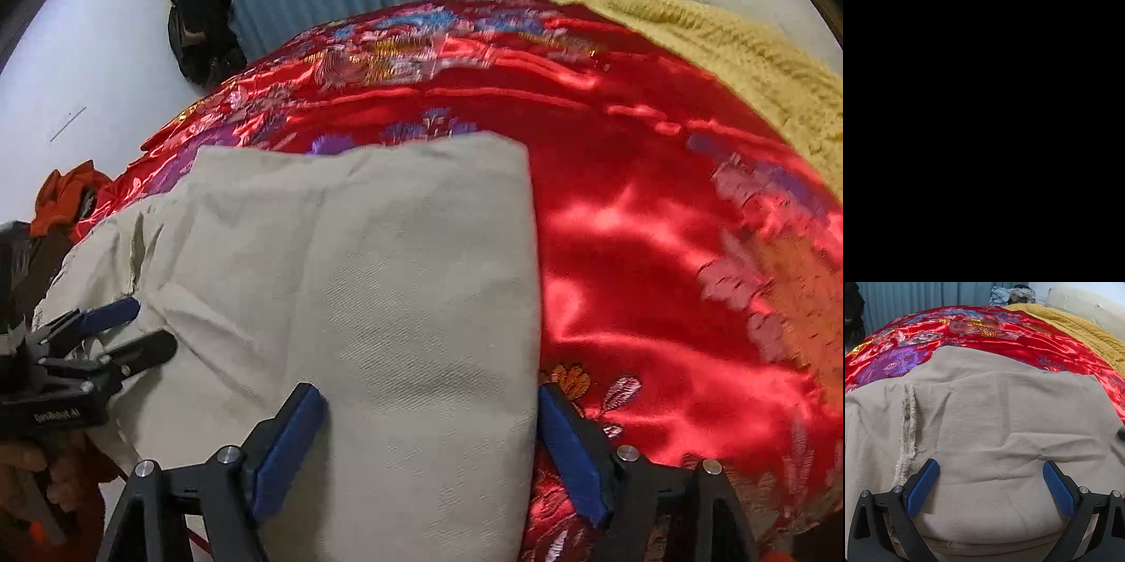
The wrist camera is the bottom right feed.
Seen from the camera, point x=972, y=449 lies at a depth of 105 millimetres.
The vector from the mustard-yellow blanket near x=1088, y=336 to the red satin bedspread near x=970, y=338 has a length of 804 millimetres.
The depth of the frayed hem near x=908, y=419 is 113 millimetres.
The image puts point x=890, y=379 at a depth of 160 millimetres.
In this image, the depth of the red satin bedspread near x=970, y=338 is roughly 277 millimetres.
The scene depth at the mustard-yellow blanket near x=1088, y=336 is 509 millimetres.
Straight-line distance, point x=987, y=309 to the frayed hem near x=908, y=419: 1091 millimetres.
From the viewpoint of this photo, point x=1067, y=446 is 111 millimetres away.
